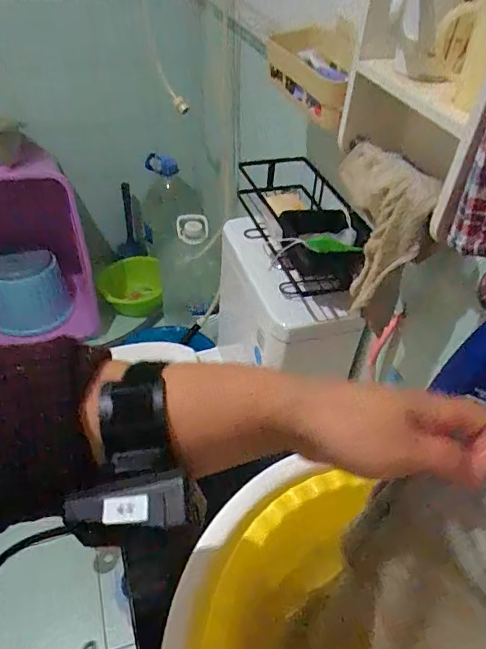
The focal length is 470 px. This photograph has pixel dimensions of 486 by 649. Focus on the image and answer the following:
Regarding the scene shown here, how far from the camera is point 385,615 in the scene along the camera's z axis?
34.5 cm

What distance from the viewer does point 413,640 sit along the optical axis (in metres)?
0.337

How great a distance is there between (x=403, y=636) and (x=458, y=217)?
343 millimetres

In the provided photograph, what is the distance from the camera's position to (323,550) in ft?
1.784

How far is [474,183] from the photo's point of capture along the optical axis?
0.399 metres

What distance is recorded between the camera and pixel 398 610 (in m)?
0.336

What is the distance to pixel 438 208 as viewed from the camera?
18.35 inches

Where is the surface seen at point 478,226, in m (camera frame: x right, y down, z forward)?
(0.205, -0.085, 0.409)

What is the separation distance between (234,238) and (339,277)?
1.063ft

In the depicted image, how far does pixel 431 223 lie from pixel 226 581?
1.302 ft

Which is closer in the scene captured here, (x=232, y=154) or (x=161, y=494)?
(x=161, y=494)

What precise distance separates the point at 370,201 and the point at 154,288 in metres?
1.379

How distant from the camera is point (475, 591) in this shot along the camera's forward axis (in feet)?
0.939

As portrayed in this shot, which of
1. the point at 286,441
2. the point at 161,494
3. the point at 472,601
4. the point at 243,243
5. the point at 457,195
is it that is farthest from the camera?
the point at 243,243

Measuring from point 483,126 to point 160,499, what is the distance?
0.378 metres

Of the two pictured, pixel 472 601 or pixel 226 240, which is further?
pixel 226 240

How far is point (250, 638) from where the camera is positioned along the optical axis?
41.5 cm

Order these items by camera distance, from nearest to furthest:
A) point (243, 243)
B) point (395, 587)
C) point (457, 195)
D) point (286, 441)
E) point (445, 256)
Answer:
point (286, 441) → point (395, 587) → point (457, 195) → point (445, 256) → point (243, 243)

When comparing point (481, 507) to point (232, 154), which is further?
point (232, 154)

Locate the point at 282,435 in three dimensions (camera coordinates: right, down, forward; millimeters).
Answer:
(22, 61, 261)

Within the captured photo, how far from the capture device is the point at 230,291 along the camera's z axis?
1228mm

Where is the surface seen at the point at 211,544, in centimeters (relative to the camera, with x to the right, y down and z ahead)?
(-3.1, 21.9, 46.6)

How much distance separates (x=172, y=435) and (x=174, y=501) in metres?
0.038
